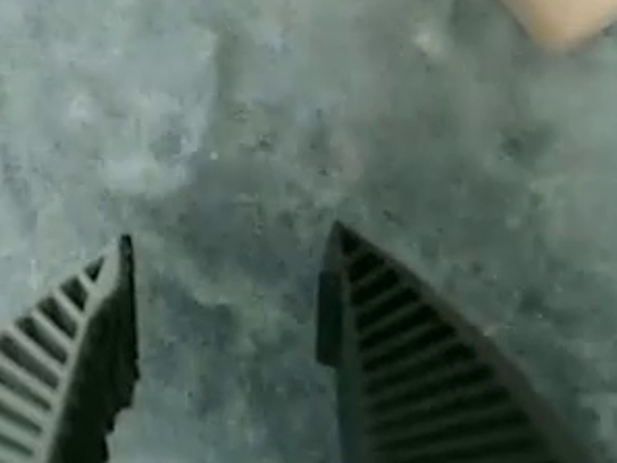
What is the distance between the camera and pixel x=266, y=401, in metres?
I'd estimate 0.132 metres.

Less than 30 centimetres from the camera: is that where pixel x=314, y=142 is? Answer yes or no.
yes

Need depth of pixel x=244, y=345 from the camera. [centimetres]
Roughly 13.3 centimetres from the viewpoint.

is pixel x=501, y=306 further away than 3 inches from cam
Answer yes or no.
yes

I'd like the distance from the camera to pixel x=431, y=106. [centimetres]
That's 13.7 centimetres.

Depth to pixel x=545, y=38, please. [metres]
That's 0.138 metres.

